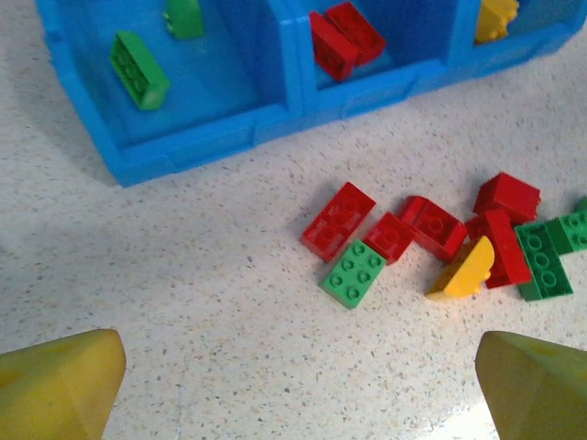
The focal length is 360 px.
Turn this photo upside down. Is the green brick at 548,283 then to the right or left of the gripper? left
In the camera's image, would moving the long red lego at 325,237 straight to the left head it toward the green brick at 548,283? no
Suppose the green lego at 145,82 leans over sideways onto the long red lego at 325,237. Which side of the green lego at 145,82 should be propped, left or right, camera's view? right
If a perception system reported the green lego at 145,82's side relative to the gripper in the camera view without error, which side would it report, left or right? left
